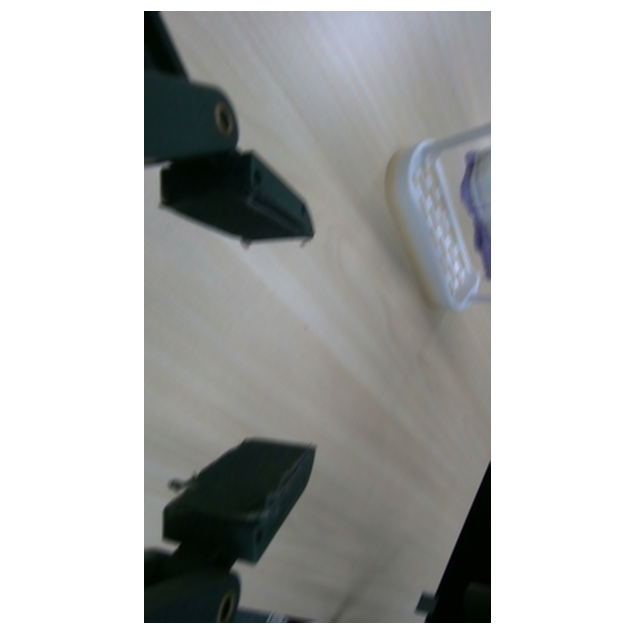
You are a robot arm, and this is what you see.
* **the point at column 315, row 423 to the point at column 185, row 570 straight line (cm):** 20
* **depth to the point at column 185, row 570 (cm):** 6
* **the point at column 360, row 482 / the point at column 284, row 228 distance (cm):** 28
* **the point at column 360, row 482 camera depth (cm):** 29
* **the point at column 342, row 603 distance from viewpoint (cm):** 30
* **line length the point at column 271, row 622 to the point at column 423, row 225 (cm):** 35
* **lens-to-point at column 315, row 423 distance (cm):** 25
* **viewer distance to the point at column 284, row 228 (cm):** 8
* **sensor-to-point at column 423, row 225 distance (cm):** 27
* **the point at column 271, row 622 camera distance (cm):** 25
